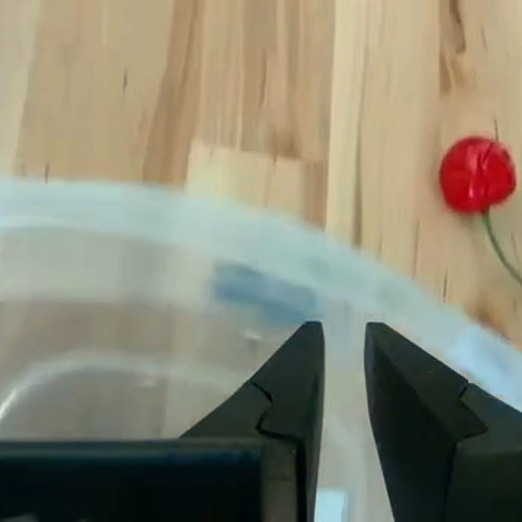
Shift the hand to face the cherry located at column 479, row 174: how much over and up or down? Approximately 47 millimeters right and 30 millimeters up.
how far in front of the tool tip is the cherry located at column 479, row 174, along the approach 64 millimeters.
